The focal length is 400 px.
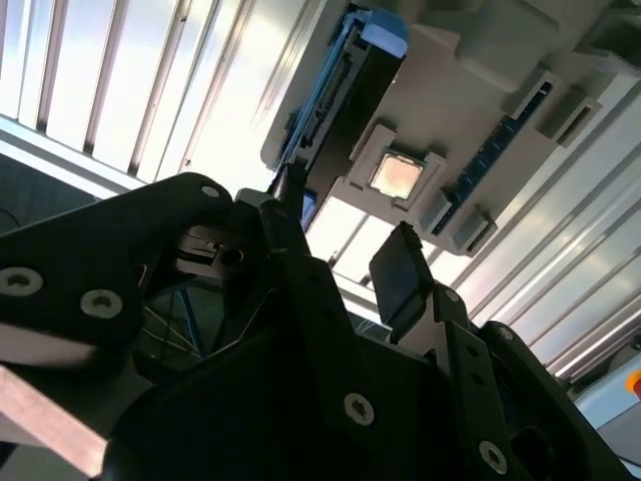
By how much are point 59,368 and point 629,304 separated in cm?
48.9

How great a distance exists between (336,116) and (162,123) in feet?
0.71

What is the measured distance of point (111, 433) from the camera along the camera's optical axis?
58 millimetres

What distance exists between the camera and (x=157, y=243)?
8.8cm

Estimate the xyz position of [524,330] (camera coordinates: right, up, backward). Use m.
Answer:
(0.219, -0.099, -0.421)

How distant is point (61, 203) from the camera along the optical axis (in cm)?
133.3

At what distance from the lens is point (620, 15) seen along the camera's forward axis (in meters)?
0.25

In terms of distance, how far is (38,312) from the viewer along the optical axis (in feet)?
0.20

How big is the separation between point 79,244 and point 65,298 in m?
0.01

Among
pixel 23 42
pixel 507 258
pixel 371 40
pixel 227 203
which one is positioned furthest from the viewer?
pixel 507 258

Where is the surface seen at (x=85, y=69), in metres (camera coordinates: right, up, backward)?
(-0.181, 0.130, -0.304)

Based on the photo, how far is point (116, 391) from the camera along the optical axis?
6.6 cm

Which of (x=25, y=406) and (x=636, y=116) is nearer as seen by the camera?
(x=25, y=406)

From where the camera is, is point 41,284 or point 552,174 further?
point 552,174

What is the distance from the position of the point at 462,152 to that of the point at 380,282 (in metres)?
0.21

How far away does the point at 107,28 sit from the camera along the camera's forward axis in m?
0.29

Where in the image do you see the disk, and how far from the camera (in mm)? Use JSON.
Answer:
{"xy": [351, 90], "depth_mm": 156}

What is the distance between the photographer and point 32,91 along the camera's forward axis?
0.32 meters
